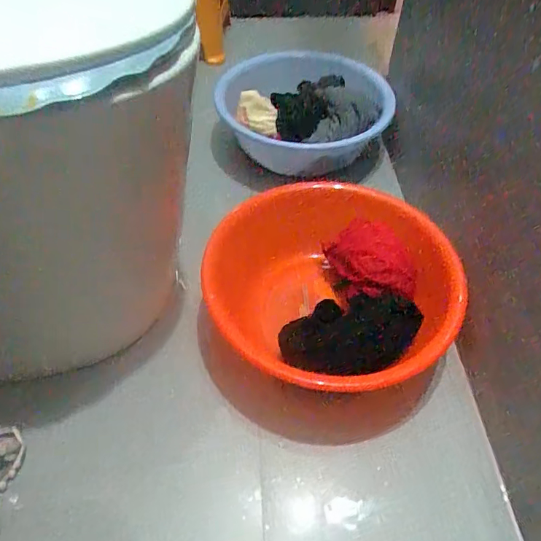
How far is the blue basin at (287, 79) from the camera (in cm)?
95.1
